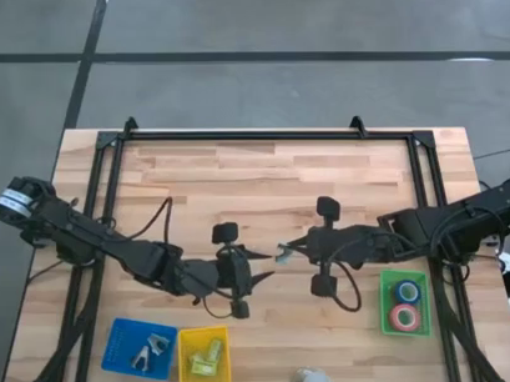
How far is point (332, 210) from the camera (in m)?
0.769
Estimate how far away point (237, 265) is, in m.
0.698
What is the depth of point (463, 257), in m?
0.900
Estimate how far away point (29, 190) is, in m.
0.684
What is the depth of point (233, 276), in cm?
69.2
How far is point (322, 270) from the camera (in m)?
0.748
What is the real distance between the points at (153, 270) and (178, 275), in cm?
8.2
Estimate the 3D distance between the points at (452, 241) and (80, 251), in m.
0.834
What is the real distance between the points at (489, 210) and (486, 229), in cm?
19.8
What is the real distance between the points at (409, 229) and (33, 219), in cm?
62.2
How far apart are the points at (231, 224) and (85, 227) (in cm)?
25.8
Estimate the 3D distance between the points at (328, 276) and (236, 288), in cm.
17.8
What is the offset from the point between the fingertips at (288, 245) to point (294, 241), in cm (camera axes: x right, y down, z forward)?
1.1, -1.0, -1.6
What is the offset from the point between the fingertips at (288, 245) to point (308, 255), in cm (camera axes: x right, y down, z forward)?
3.4, 1.1, -5.7
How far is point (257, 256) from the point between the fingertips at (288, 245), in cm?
7.4
